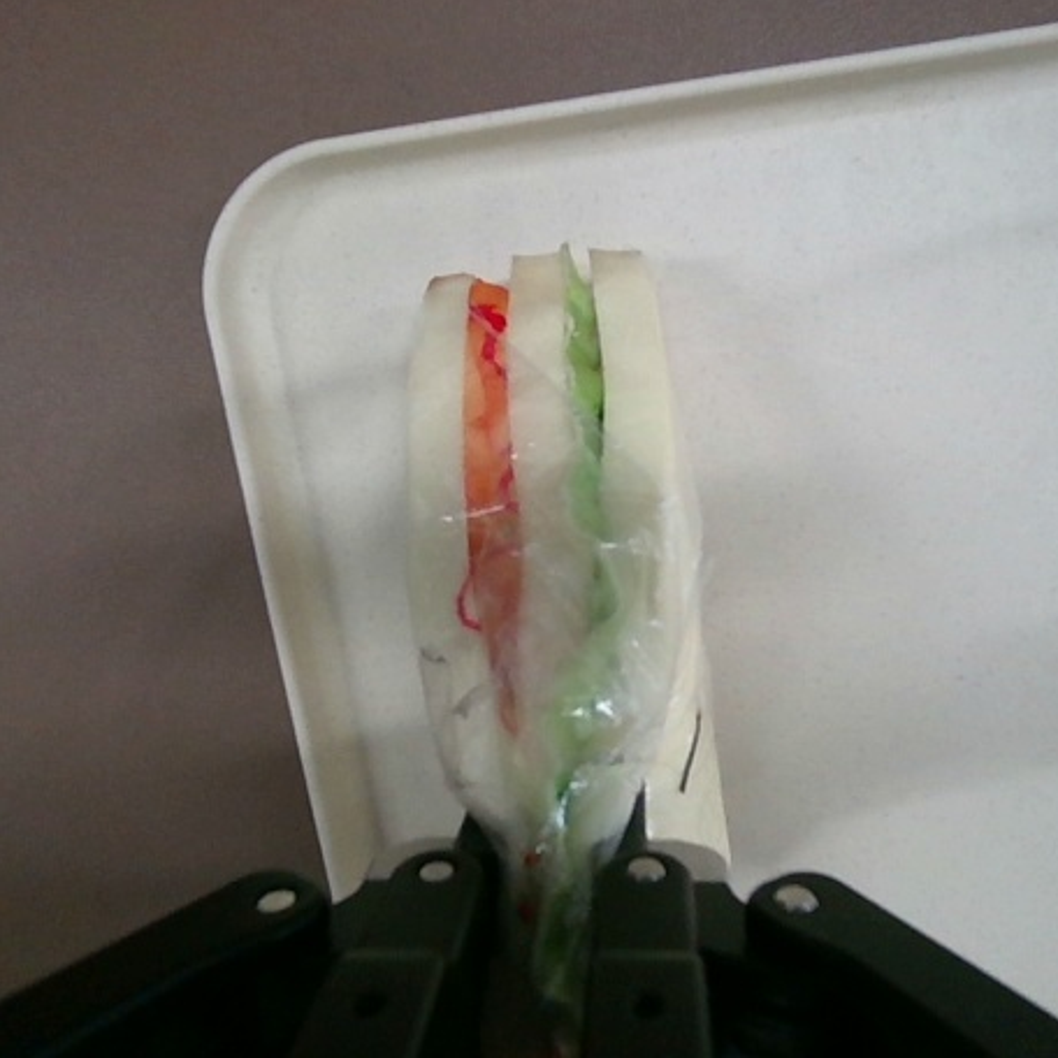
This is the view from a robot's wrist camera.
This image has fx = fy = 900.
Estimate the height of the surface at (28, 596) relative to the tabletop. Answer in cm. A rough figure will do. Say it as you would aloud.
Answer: zero centimetres
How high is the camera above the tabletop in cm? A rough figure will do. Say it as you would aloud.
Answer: twenty-one centimetres
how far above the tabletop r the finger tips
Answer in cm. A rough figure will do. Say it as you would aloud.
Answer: six centimetres
